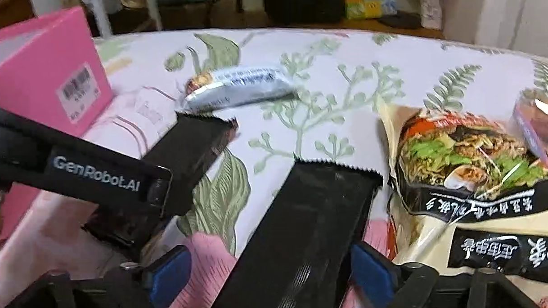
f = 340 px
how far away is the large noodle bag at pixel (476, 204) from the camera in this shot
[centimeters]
The large noodle bag at pixel (476, 204) lies at roughly 13.8cm from the camera.

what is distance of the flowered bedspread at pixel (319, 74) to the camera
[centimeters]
Looking through the camera, the flowered bedspread at pixel (319, 74) is about 30.4cm away.

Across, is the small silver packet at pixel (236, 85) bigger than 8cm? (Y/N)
N

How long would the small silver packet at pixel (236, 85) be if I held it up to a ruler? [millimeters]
A ruler laid along the small silver packet at pixel (236, 85) would read about 89mm.

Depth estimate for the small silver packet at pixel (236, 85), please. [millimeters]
In camera coordinates, the small silver packet at pixel (236, 85) has a depth of 265mm.

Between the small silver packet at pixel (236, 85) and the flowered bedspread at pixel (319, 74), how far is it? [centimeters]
Straight-line distance, the flowered bedspread at pixel (319, 74) to the small silver packet at pixel (236, 85): 8.6cm.

